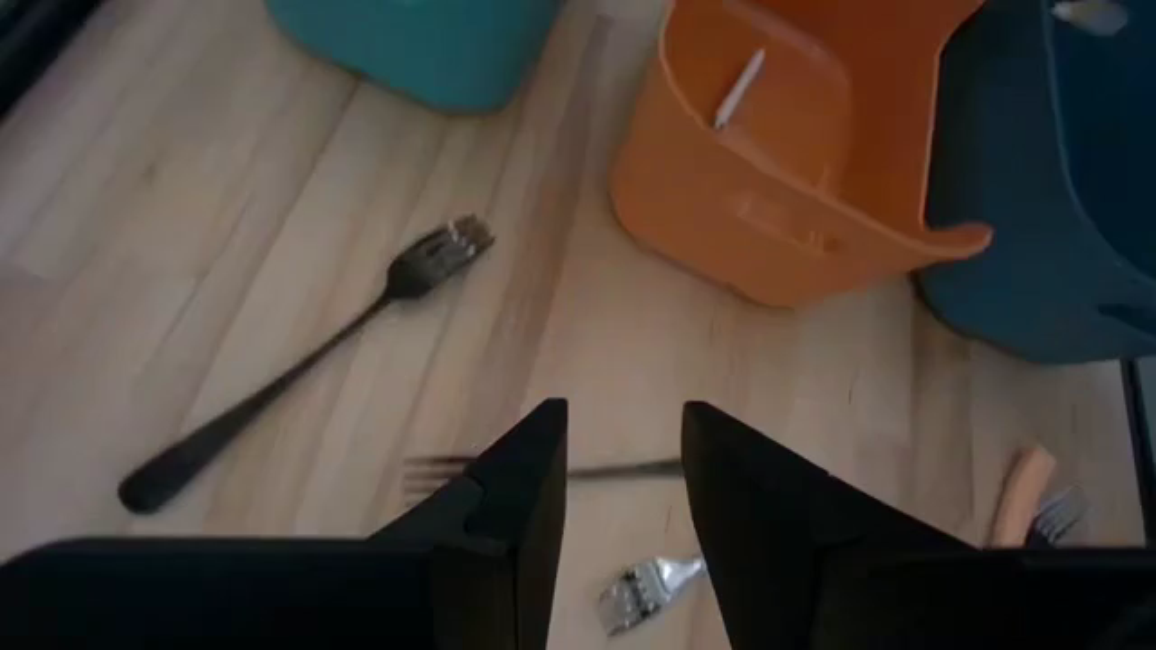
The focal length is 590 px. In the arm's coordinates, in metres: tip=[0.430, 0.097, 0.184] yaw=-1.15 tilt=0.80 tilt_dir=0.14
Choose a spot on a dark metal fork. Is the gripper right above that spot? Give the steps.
Dark metal fork: at (289, 378)
Spot straight below the gripper: (497, 525)
Offset right in the image ≈ -0.102 m
Offset up in the image ≈ 0.062 m
Image right, in the arm's axes = (cos(yaw), sin(yaw)) = (cos(-1.15), sin(-1.15)) = (0.408, -0.913)
Image up, in the arm's axes = (-sin(yaw), cos(yaw)) = (0.913, 0.408)
Move = offset right · image right + offset up · image up = -0.102 · (0.408, -0.913) + 0.062 · (0.913, 0.408) = (0.015, 0.118) m
New position = tip + move = (0.430, 0.097) + (0.015, 0.118) = (0.445, 0.215) m
Distance to move = √(0.015² + 0.118²) = 0.119 m
Lined up (within 0.02 m)? 0.119 ≥ 0.02, so no
